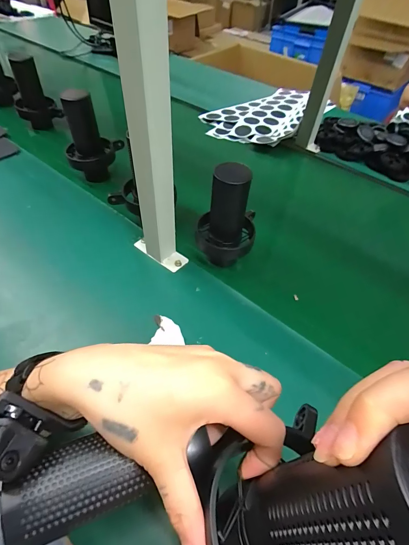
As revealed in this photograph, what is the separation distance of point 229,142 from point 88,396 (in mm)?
785

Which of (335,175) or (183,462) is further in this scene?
(335,175)

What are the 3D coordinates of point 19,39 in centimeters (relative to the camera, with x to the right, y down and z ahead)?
(-79.9, -100.7, 127.4)

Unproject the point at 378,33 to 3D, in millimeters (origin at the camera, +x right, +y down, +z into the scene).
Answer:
(828, -1135, 1399)

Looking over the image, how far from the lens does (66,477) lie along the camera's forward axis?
192mm

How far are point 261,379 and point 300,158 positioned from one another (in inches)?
28.50

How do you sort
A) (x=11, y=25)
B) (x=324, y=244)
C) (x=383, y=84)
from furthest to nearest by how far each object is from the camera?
(x=383, y=84), (x=11, y=25), (x=324, y=244)

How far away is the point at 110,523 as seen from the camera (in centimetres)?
29.9

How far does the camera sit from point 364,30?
1420 mm

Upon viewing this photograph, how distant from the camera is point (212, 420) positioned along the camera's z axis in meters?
0.167

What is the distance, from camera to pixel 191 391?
6.62 inches

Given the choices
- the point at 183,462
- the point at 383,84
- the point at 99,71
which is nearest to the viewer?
the point at 183,462

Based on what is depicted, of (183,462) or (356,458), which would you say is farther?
(183,462)

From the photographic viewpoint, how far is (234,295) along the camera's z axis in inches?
18.41

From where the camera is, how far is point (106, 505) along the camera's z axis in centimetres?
19.7

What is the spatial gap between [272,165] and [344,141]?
0.187 meters

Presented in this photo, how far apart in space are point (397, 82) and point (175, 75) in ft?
4.038

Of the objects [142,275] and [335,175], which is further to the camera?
[335,175]

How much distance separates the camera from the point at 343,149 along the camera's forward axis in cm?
74.5

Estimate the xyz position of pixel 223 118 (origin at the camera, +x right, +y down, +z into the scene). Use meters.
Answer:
(0.055, -0.449, 0.859)

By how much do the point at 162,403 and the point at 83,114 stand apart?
2.664 feet

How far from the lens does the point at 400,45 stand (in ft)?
4.510

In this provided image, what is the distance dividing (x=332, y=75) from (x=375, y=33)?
46.27 inches
